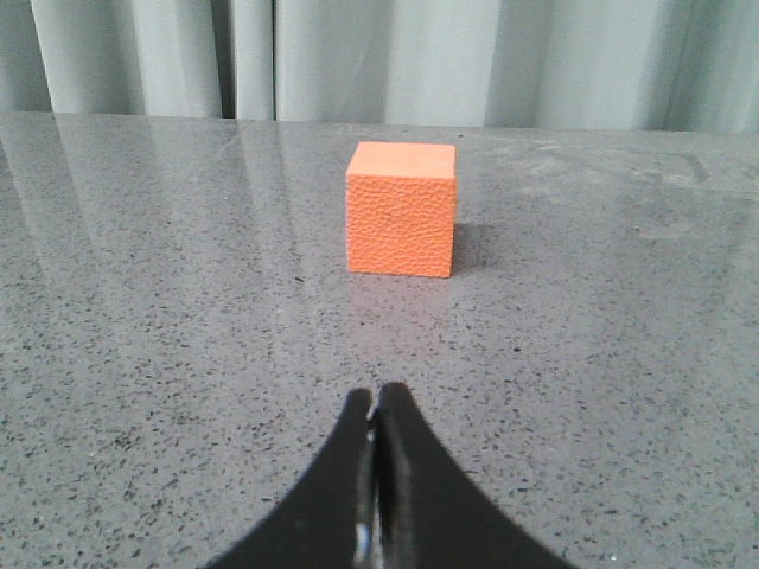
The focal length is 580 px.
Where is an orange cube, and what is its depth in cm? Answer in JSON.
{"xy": [401, 184], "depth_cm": 30.8}
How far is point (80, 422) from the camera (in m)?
0.225
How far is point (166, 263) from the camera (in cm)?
34.3
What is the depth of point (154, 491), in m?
0.197
